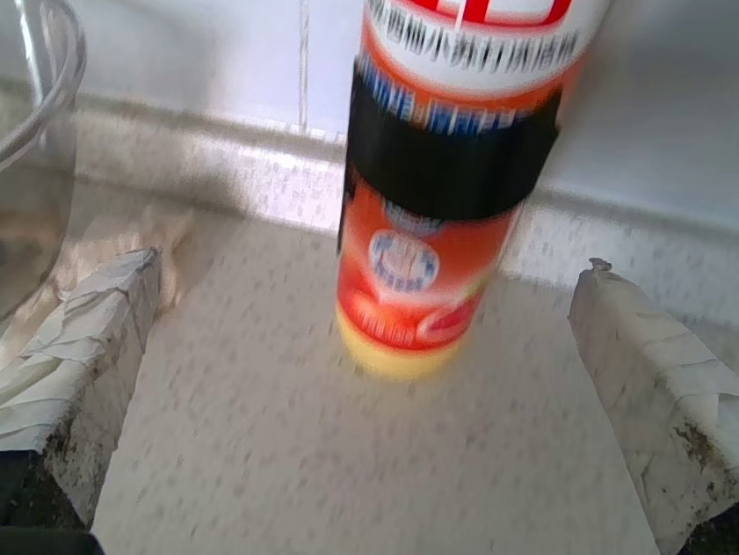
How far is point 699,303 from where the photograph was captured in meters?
0.263

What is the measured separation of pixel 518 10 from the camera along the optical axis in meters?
0.116

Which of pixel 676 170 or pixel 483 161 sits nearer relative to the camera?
pixel 483 161

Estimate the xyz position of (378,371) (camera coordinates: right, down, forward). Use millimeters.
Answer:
(3, 38, 229)

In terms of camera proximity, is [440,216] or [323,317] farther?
[323,317]

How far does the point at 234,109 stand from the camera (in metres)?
0.259

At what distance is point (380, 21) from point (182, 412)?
151 mm

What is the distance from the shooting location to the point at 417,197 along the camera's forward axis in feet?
0.503

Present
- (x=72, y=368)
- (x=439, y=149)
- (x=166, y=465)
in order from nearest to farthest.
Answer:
(x=72, y=368) < (x=439, y=149) < (x=166, y=465)

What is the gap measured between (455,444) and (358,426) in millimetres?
36

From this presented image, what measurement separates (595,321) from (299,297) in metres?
0.153

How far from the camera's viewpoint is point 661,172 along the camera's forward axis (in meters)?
0.246

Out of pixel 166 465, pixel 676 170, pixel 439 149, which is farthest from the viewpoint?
pixel 676 170

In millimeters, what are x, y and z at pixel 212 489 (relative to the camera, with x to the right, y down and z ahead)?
(-54, 72, 188)

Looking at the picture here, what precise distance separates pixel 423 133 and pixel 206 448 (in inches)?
5.26

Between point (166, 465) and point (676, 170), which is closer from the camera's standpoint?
point (166, 465)

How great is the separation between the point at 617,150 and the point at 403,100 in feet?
0.461

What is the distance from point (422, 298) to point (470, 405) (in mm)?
64

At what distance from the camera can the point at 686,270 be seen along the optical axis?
0.253m

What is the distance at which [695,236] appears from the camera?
25.0 cm

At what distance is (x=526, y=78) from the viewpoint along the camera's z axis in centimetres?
12.9

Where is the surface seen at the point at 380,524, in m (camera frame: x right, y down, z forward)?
(0.003, 0.083, 0.189)

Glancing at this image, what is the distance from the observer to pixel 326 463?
0.201m
